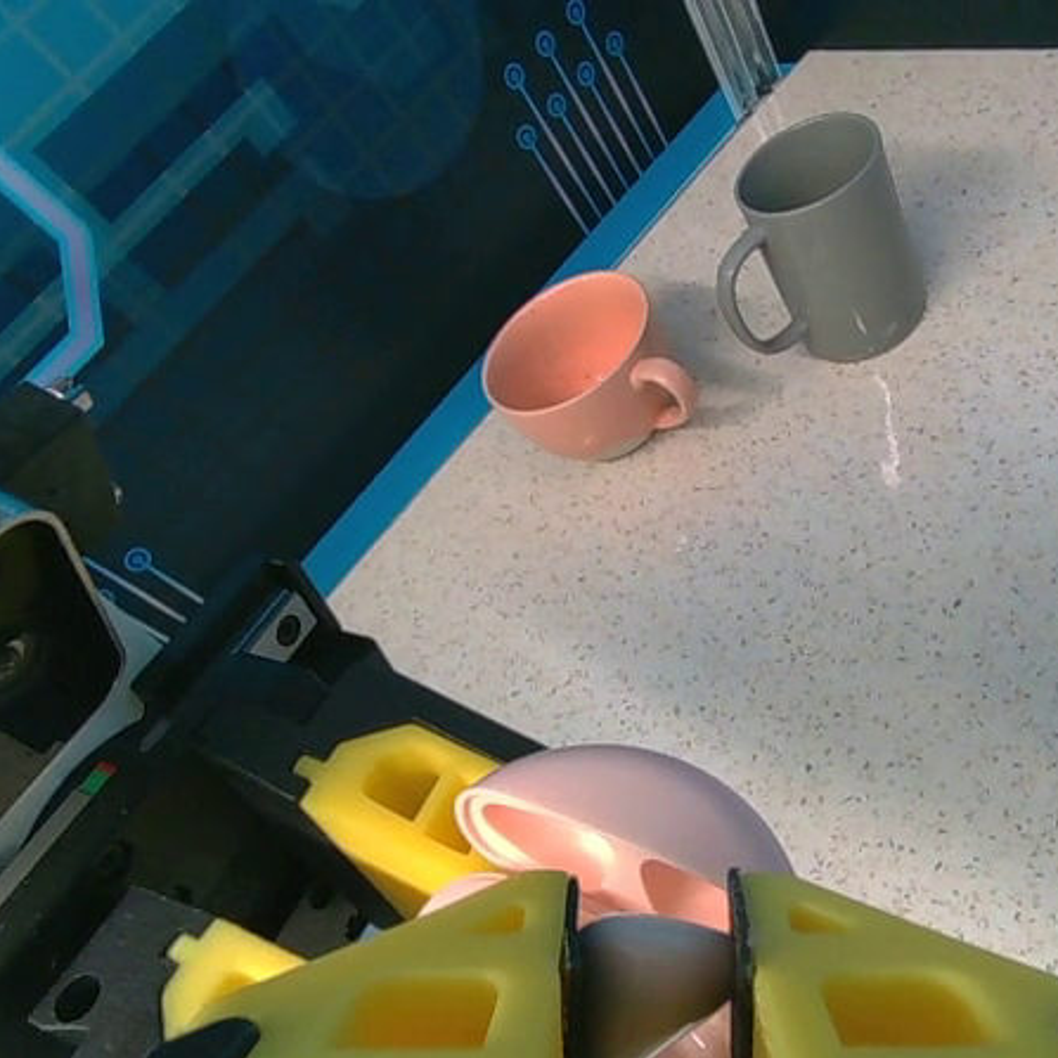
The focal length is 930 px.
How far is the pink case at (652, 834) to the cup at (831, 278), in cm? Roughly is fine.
roughly 45 cm
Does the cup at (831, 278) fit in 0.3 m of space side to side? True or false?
true
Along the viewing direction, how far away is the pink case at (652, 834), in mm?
roughly 108 mm
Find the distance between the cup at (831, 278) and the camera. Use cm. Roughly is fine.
roughly 50 cm
